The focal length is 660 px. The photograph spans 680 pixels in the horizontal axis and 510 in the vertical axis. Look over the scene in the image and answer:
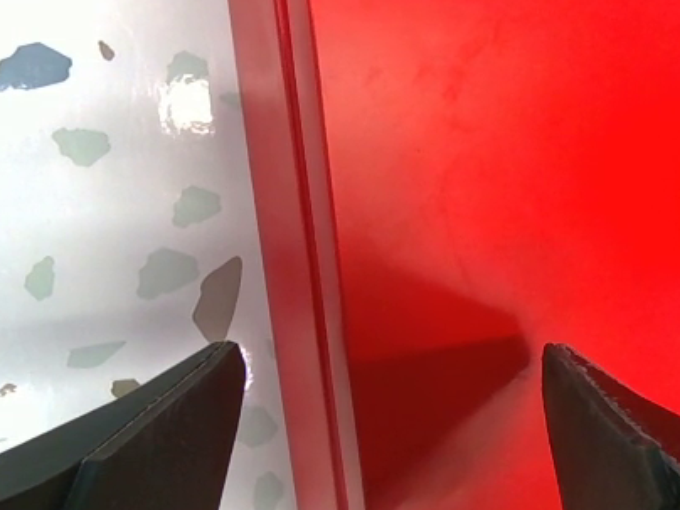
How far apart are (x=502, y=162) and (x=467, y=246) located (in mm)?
20

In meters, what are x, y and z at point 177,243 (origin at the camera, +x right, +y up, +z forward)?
(-0.046, 0.003, 0.196)

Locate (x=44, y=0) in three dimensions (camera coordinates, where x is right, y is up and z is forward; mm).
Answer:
(-75, 65, 177)

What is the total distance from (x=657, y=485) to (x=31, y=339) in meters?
0.17

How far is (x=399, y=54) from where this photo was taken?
0.413ft

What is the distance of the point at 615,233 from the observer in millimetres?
151

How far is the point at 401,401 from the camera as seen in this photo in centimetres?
13.9

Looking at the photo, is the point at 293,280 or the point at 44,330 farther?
the point at 44,330

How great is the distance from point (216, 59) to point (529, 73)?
9.5cm

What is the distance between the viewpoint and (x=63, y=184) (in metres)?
0.18

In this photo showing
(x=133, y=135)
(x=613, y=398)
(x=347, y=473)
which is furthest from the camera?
(x=133, y=135)

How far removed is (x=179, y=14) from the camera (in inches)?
7.32

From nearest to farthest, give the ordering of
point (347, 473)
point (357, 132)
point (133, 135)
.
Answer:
point (357, 132)
point (347, 473)
point (133, 135)

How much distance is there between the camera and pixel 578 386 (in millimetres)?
113

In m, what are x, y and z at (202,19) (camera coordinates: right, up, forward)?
(-0.038, 0.066, 0.188)

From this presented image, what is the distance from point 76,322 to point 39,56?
71 mm

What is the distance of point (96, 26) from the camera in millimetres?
181

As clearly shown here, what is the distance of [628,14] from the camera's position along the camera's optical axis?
0.14 meters

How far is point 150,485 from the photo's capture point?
10.1 cm

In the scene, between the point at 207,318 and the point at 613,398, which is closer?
the point at 613,398

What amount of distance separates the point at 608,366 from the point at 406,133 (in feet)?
0.26

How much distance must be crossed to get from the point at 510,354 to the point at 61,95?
13.4 cm

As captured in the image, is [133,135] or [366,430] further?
[133,135]
